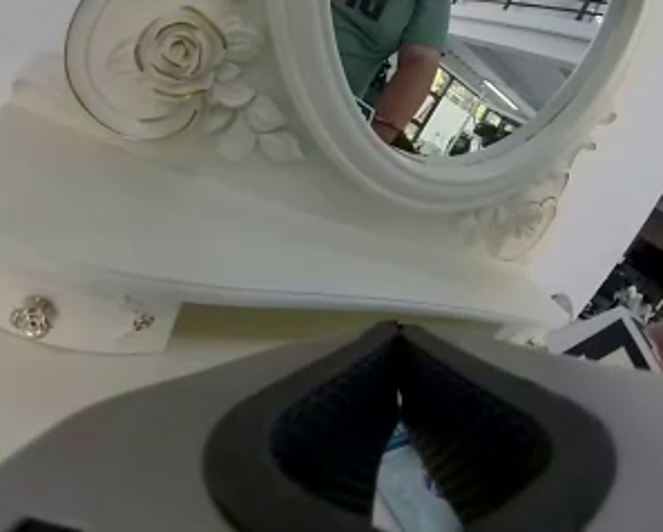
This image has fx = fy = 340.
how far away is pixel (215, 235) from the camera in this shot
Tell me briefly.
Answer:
From where the picture was taken, pixel (215, 235) is about 9.8 inches away.
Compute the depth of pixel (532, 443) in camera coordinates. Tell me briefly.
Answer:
From the lens, pixel (532, 443) is about 2.2 inches away.
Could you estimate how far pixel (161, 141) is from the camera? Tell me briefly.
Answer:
Pixel (161, 141) sits 10.1 inches from the camera.
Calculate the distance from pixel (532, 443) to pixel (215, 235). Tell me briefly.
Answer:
Straight-line distance, pixel (532, 443) to pixel (215, 235): 9.1 inches.
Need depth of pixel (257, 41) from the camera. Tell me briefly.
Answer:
Relative to the camera, pixel (257, 41) sits at a depth of 8.7 inches.
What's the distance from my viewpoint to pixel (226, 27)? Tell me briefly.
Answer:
Pixel (226, 27) lies at roughly 8.2 inches from the camera.
